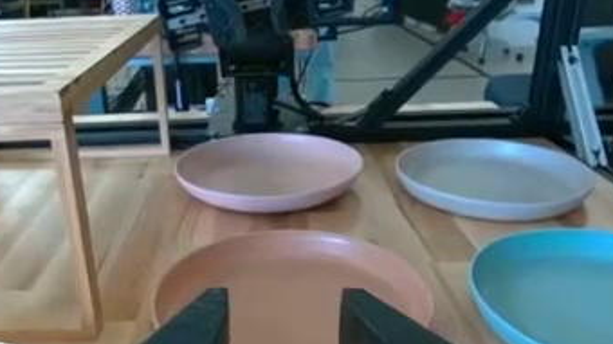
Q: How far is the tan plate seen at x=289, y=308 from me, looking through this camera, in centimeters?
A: ~40.6 cm.
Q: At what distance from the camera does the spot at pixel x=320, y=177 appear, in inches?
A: ~25.2 in.
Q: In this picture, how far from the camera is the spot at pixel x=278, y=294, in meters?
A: ~0.424 m.
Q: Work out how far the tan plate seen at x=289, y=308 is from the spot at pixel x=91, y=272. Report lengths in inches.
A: ~5.4 in.
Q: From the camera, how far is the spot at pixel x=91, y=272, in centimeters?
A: ~36.1 cm.
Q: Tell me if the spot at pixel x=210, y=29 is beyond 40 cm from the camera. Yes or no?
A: Yes.
